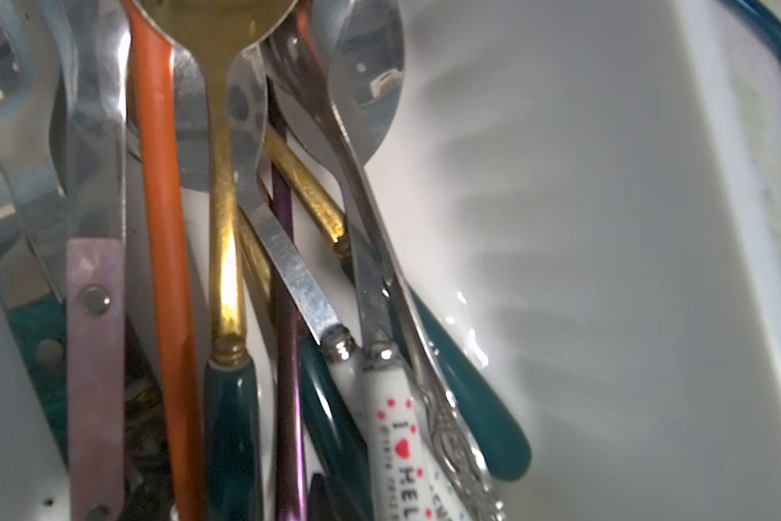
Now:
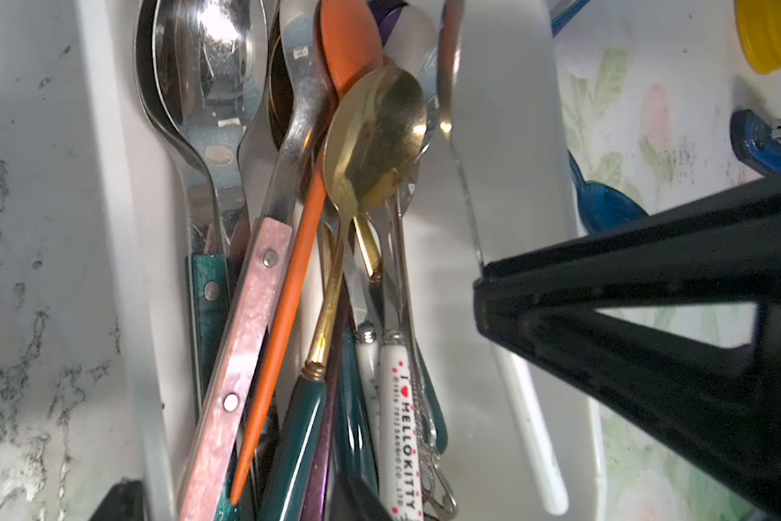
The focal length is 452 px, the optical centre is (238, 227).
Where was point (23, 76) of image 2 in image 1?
out of view
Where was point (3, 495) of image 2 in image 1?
out of view
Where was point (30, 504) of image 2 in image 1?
out of view
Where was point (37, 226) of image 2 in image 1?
out of view
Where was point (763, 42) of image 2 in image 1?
out of view
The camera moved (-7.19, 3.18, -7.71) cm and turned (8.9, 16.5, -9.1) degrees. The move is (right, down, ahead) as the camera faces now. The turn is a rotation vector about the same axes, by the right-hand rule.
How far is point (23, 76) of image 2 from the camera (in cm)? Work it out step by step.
Match in image 1: out of view, so can't triangulate
Depth: about 14.6 cm
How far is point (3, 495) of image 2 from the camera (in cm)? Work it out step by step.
Match in image 1: out of view, so can't triangulate
Depth: about 13.9 cm
